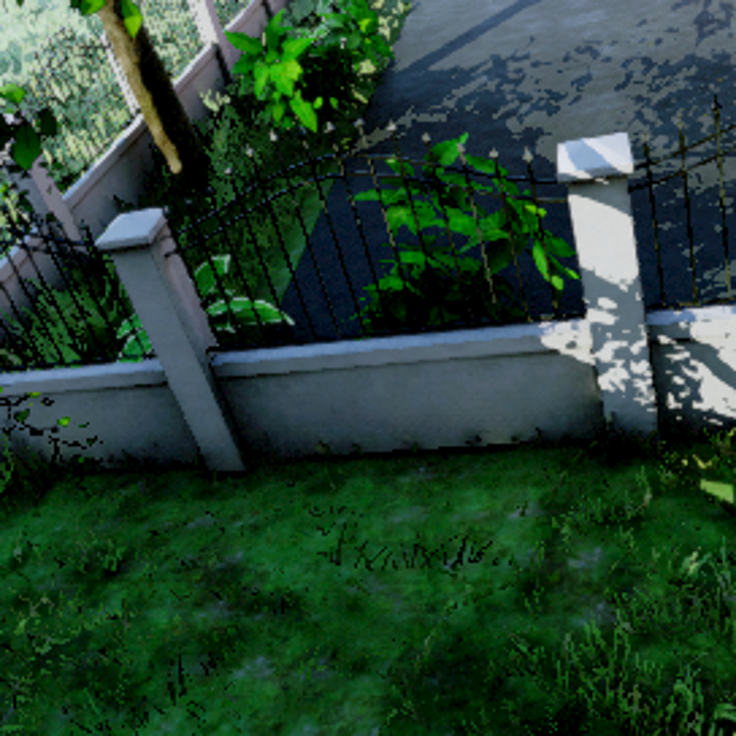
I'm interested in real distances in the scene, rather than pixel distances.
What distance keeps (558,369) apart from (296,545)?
230 cm

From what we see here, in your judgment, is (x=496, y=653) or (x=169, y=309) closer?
(x=496, y=653)

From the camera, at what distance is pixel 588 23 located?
47.9ft

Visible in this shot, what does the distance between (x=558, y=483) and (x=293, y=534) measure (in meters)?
1.98

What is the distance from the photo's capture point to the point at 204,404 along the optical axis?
7.10m

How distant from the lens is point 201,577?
6534 millimetres

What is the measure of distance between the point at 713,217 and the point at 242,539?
5.79 metres

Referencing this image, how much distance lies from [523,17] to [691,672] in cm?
1350

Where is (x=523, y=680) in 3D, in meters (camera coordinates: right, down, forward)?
(0.87, 1.74, 5.34)

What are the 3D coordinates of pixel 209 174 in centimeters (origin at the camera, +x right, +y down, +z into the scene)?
(-236, -291, 1240)

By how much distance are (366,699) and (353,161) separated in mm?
8645

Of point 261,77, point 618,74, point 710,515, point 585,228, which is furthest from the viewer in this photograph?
point 618,74

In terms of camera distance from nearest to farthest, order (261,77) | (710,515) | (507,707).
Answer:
(507,707), (710,515), (261,77)

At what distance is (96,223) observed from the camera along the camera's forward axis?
11447 mm

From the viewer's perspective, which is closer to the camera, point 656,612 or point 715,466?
point 656,612

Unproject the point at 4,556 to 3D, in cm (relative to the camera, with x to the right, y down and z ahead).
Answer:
(-304, 151, 727)

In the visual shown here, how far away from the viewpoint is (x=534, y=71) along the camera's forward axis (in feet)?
44.2

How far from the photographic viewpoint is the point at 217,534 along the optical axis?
6.88 meters

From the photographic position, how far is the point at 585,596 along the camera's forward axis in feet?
18.6

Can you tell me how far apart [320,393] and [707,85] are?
7792 mm

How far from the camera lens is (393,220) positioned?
26.4 ft

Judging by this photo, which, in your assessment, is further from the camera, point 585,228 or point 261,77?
point 261,77

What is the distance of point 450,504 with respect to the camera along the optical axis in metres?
6.55
